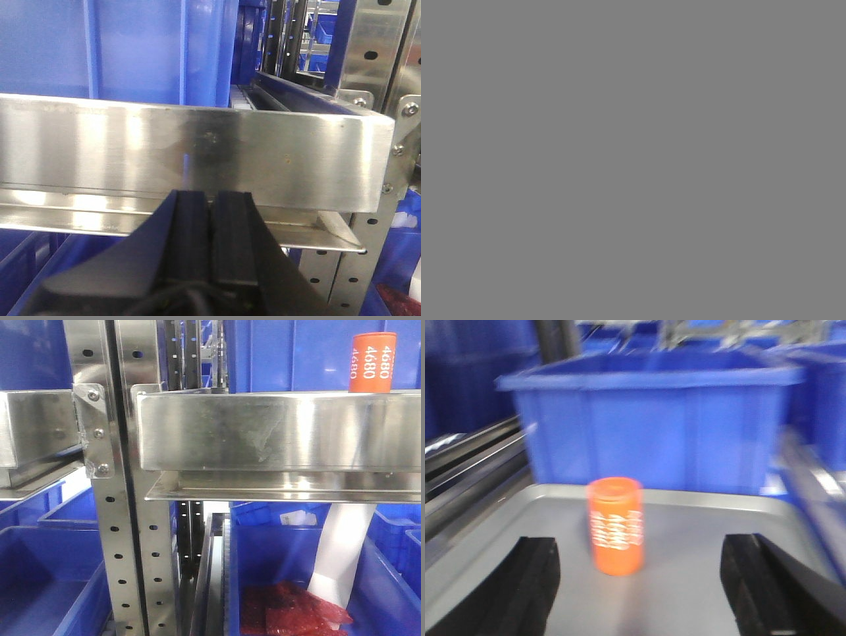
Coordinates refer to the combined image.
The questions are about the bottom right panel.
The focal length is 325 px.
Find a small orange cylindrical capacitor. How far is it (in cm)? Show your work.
Pixel: (615, 526)
Opposite edges: (613, 477), (618, 575)
Apparent size = √((618 − 613)² + (575 − 477)²) = 98 px
Real size ≈ 9.3 cm
Depth = focal length × real size / apparent size = 325 × 9.3 / 98 = 30.8 cm
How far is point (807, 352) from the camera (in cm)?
61.6
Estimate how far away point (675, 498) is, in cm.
42.5
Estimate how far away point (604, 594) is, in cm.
29.0
